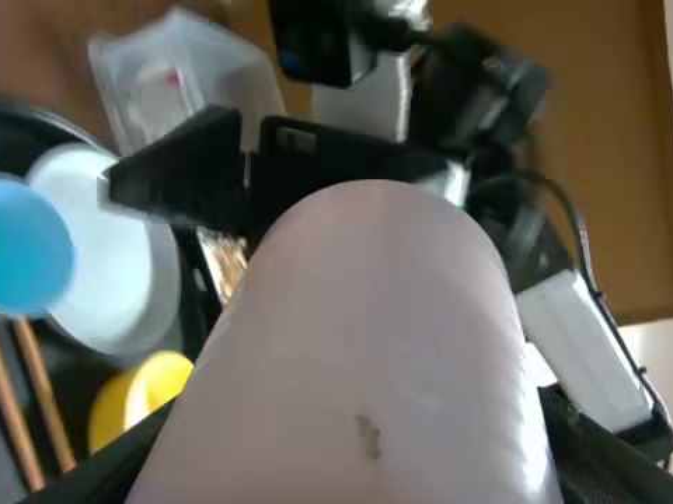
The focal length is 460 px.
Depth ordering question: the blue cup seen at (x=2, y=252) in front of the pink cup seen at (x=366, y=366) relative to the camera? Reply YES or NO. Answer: NO.
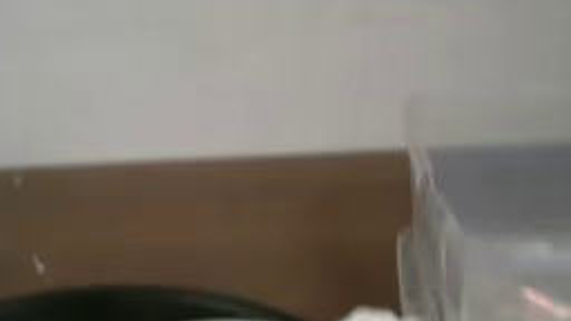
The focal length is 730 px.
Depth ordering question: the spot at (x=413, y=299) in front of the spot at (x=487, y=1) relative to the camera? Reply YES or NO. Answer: YES.
